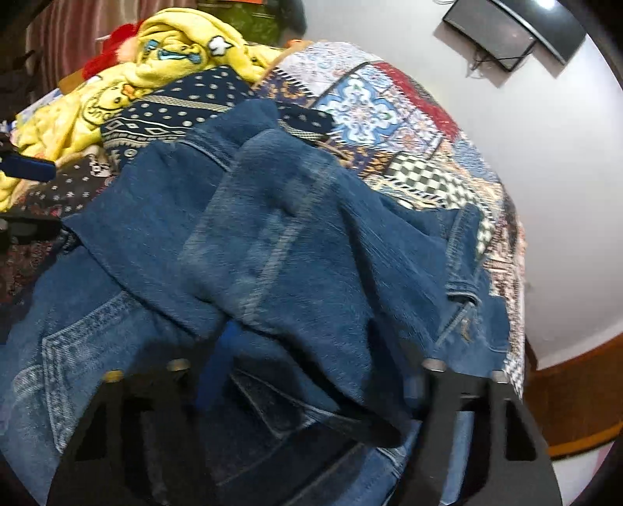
farther of the spot at pixel (333, 320) and the spot at pixel (305, 93) = spot at pixel (305, 93)
distance from camera to the spot at pixel (160, 289) (mm) = 104
farthest of the spot at pixel (410, 67) and the spot at pixel (364, 129) = spot at pixel (410, 67)
range to the spot at pixel (445, 101) (mm) = 862
